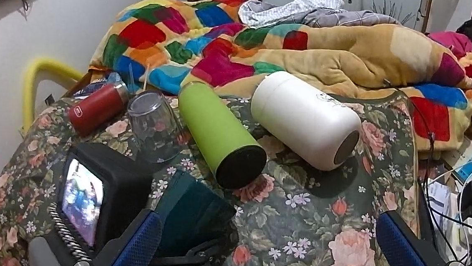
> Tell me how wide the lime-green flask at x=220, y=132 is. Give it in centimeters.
6.2 cm
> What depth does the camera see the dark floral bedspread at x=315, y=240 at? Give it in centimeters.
26.0 cm
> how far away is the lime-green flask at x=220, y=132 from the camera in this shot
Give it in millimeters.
296 mm
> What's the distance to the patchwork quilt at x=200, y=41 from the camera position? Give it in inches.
34.1 in
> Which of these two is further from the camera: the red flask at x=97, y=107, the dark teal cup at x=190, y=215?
the red flask
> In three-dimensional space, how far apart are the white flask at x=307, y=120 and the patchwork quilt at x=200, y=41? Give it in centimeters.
72.9 cm
